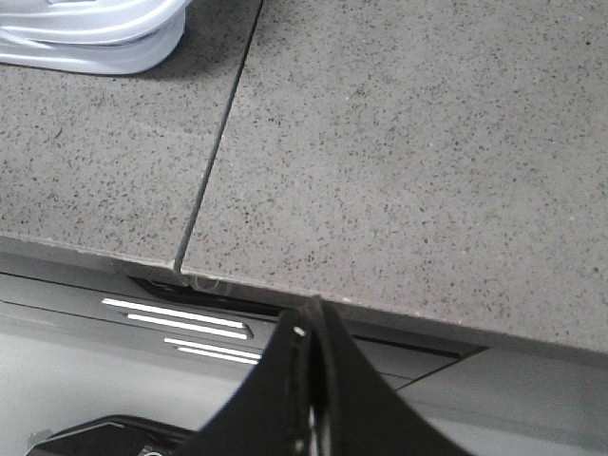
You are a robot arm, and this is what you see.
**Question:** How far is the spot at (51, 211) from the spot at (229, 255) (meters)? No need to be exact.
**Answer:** 0.11 m

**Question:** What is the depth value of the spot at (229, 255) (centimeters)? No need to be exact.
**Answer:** 27 cm

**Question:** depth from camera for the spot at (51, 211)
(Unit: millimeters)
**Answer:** 285 mm

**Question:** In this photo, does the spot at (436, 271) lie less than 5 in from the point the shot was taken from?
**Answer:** no

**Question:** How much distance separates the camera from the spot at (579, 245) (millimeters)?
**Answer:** 271 mm

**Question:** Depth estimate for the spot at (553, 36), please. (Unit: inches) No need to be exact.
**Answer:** 13 in

